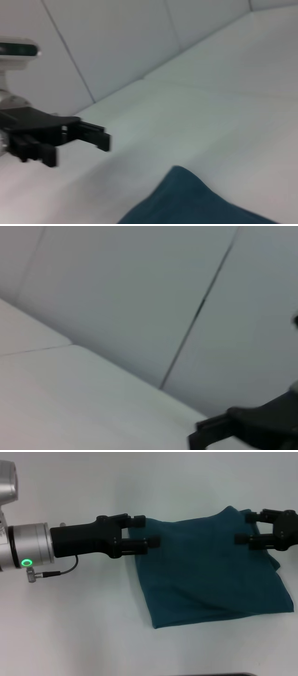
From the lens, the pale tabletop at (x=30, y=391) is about 564 millimetres away.
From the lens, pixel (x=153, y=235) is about 819 millimetres away.
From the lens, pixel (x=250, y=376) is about 785 millimetres away.
